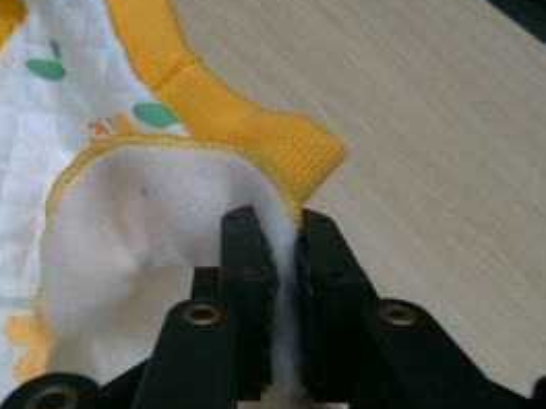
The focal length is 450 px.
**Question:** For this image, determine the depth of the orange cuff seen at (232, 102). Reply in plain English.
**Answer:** From the viewpoint of this photo, the orange cuff seen at (232, 102) is 99 mm away.

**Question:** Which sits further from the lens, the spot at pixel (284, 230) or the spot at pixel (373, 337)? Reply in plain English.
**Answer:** Comparing the spot at pixel (373, 337) with the spot at pixel (284, 230), the object at greater depth is the spot at pixel (284, 230).

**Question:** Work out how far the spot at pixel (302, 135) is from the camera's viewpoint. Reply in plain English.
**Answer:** The spot at pixel (302, 135) appears at a camera distance of 94 mm.

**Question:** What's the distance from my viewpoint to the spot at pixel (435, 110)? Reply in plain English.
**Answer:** In camera coordinates, the spot at pixel (435, 110) has a depth of 280 mm.

